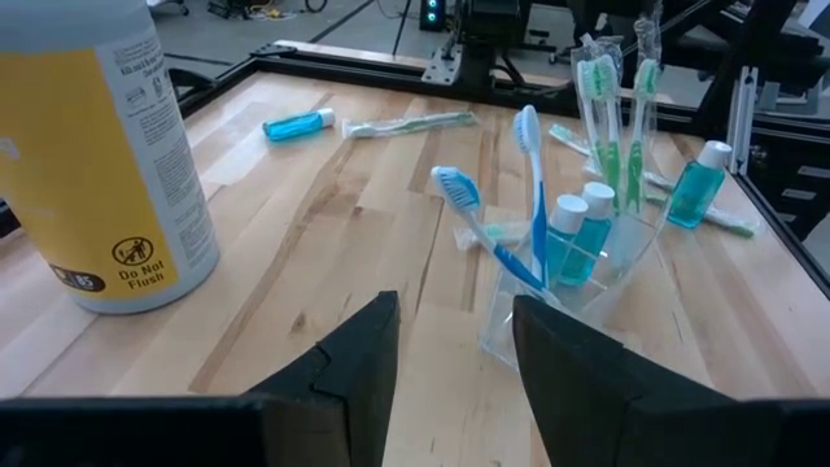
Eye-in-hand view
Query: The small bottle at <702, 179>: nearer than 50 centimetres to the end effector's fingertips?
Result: yep
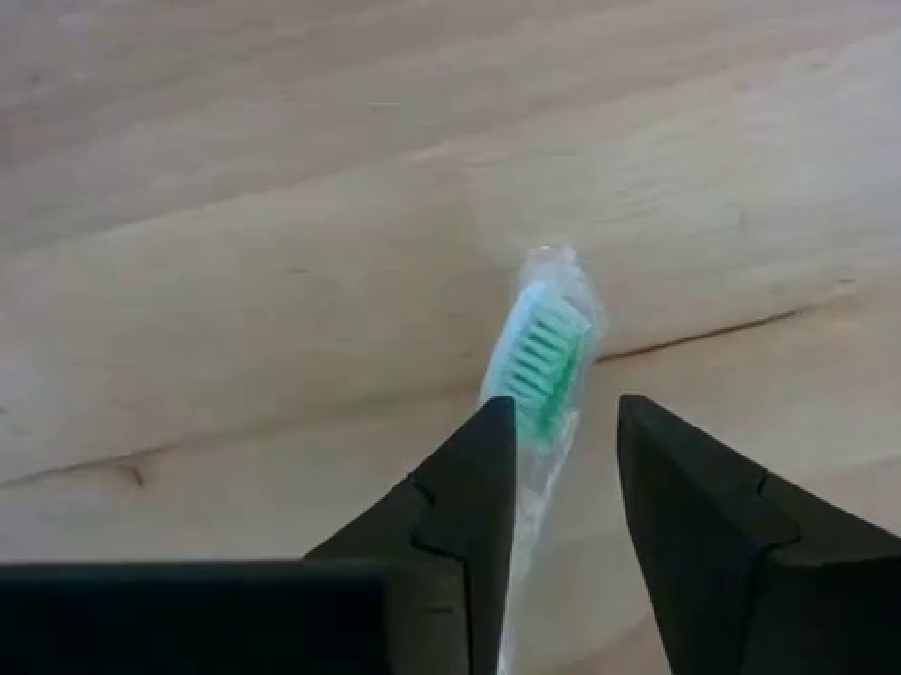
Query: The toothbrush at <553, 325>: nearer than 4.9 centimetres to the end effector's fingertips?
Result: yep
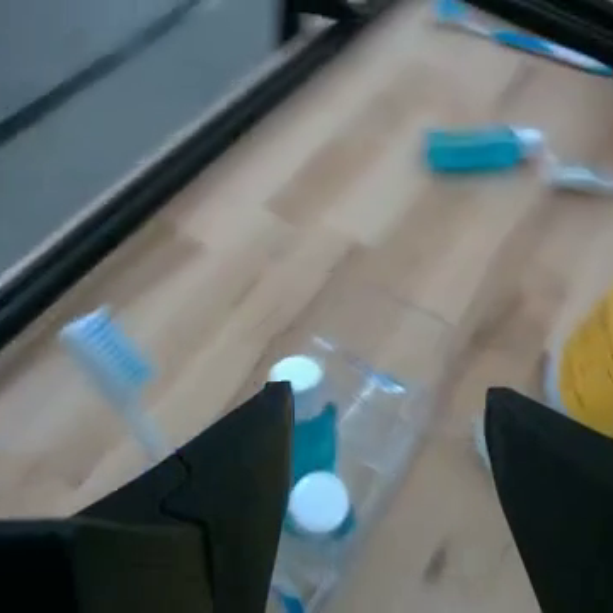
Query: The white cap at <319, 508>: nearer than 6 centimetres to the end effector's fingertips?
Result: nope
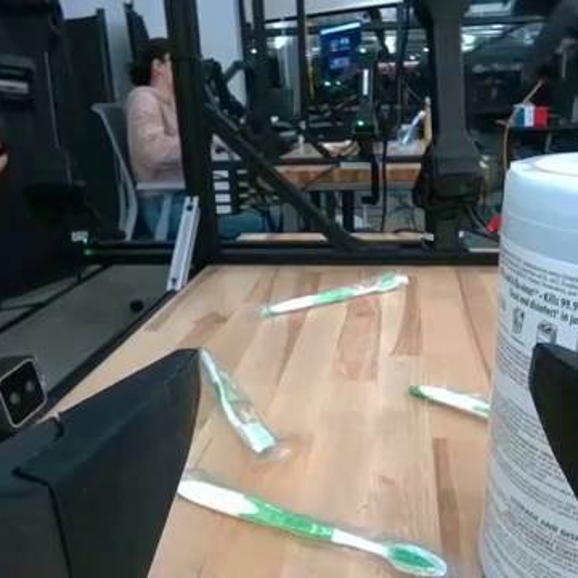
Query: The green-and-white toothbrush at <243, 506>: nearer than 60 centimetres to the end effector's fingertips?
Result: yep
